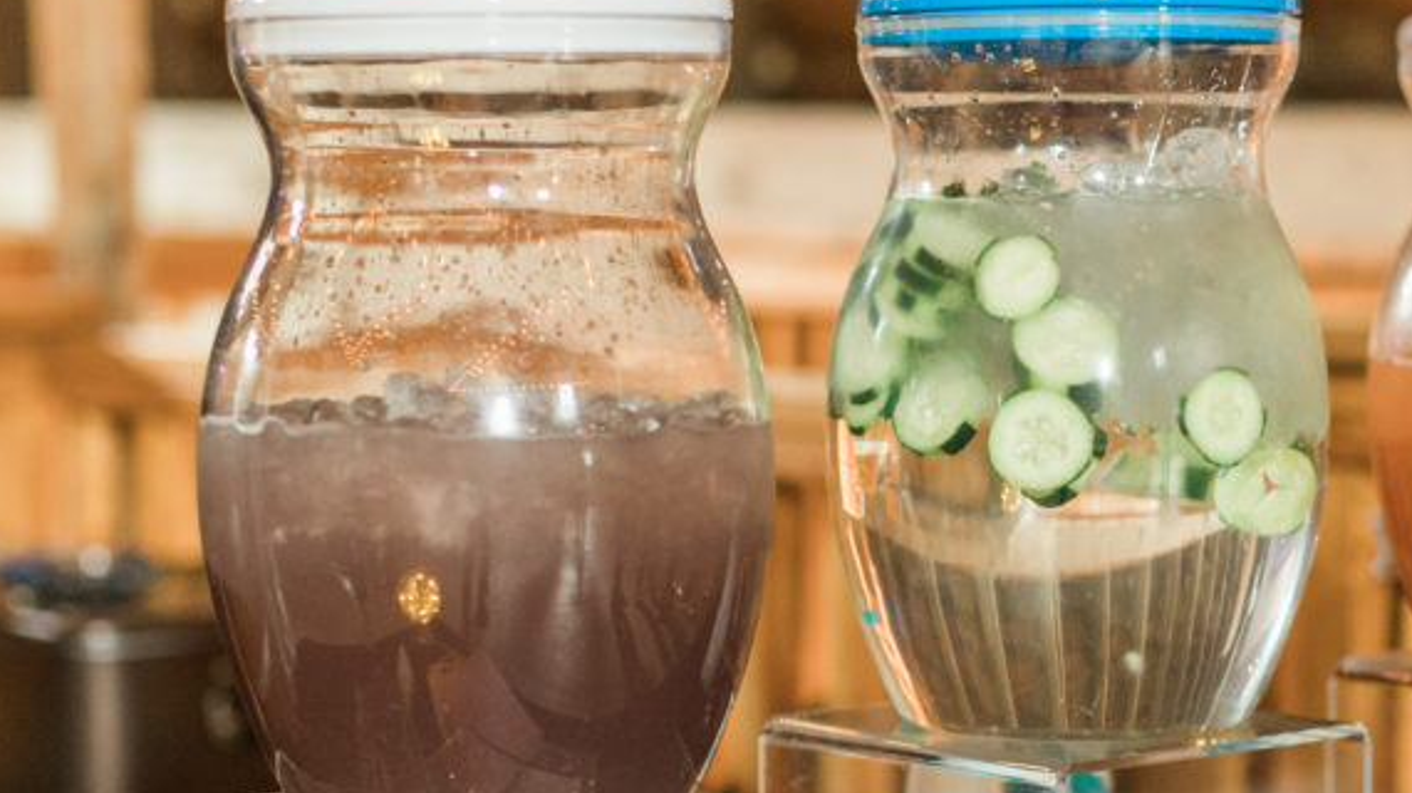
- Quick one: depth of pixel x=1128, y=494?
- About 82.1 inches from the camera.
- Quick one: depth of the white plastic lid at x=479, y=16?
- About 74.8 inches from the camera.
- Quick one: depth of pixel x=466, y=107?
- About 75.9 inches from the camera.
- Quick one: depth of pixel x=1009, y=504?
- About 82.1 inches from the camera.
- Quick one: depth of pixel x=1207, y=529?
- About 82.9 inches from the camera.
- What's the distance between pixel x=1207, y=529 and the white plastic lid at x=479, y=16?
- Straight line: 16.7 inches.
